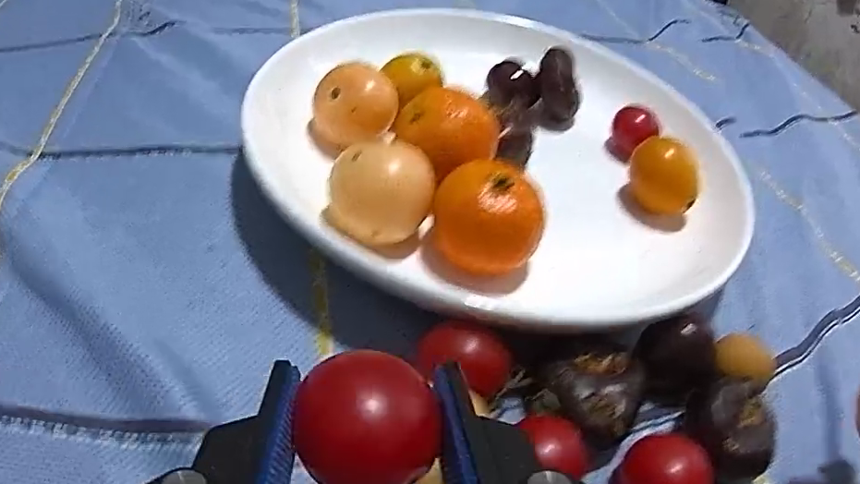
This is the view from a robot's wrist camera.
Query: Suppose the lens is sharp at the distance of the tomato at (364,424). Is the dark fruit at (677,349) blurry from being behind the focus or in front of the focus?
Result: behind the focus
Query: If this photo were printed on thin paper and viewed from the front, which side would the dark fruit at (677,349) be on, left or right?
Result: right
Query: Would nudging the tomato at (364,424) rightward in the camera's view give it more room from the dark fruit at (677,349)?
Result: no
